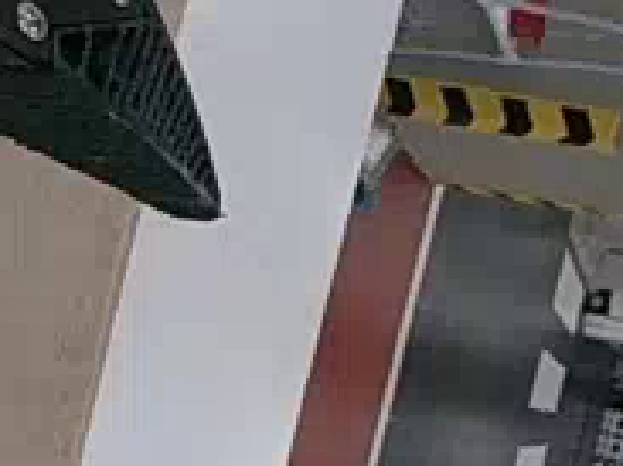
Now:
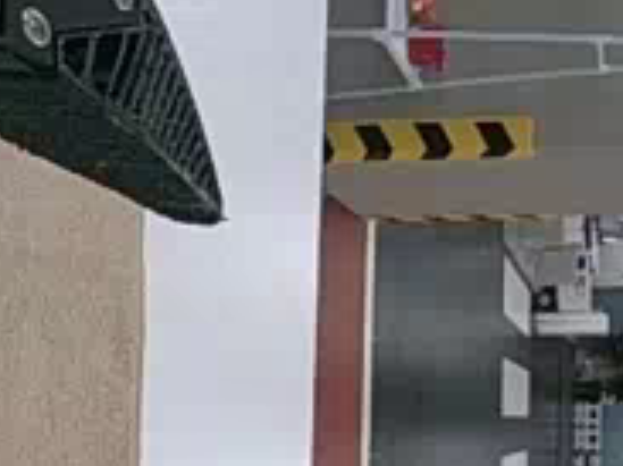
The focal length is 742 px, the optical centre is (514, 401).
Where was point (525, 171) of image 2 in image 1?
[603, 166]
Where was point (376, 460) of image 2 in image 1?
[393, 424]
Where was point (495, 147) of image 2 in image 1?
[575, 135]
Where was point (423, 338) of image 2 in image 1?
[466, 314]
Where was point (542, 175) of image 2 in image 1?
[620, 173]
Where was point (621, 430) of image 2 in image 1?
out of view
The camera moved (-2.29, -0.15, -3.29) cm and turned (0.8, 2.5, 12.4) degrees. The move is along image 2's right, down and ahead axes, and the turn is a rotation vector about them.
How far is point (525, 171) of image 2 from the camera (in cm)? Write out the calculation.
Match in image 1: (603, 166)
Lens distortion: small
Corrected for the turn = (603, 166) rotated by (-0.8, -2.5, -12.4) degrees = (519, 168)
Shift in x = 519 − 525 = -6 px, too small to triangulate
Estimated depth ≈ 243.2 cm
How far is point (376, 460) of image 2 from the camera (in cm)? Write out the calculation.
Match in image 1: (393, 424)
Lens distortion: small
Corrected for the turn = (393, 424) rotated by (-0.8, -2.5, -12.4) degrees = (369, 464)
Shift in x = 369 − 376 = -7 px, too small to triangulate
Estimated depth ≈ 336.9 cm
